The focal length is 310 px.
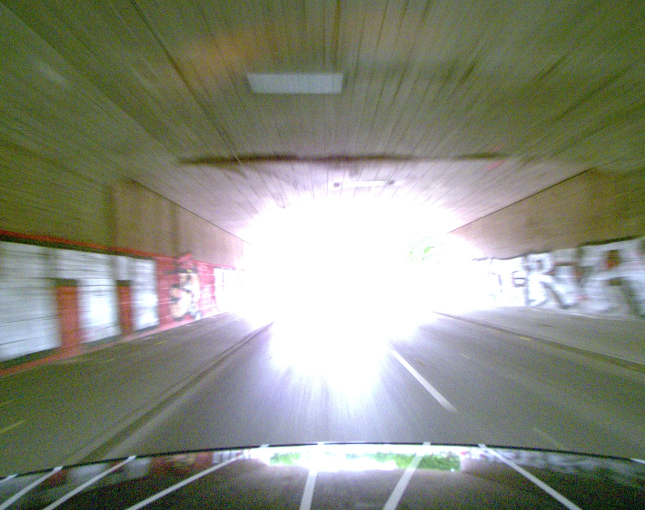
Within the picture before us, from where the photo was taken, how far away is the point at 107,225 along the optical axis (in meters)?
8.21

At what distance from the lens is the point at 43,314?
608 cm

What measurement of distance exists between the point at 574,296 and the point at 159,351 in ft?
42.9

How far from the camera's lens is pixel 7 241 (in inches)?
220

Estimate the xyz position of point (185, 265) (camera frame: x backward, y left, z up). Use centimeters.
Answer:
(-1257, 551, -46)

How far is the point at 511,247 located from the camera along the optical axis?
47.0 ft

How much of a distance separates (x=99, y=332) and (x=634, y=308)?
553 inches

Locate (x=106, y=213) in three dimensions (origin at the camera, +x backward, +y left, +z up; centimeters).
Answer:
(-828, 562, 103)

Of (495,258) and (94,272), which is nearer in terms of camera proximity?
(94,272)

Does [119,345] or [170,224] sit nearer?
[119,345]

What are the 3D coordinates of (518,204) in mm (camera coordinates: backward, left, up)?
(-13849, -8458, 2069)

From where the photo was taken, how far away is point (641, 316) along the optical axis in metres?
8.35

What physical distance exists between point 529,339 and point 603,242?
14.7ft

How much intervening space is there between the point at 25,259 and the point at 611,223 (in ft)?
47.5

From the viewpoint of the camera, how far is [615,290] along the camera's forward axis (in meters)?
9.20

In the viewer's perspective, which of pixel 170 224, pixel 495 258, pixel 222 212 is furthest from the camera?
pixel 495 258

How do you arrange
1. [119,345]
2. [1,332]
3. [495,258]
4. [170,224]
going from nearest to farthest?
1. [1,332]
2. [119,345]
3. [170,224]
4. [495,258]

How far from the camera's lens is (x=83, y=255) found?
7305 millimetres

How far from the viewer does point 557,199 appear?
11557mm

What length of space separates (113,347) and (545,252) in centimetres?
1480

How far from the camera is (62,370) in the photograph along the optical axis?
6.06m

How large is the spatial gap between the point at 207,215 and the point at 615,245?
47.4 ft

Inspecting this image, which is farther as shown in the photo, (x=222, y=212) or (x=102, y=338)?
(x=222, y=212)
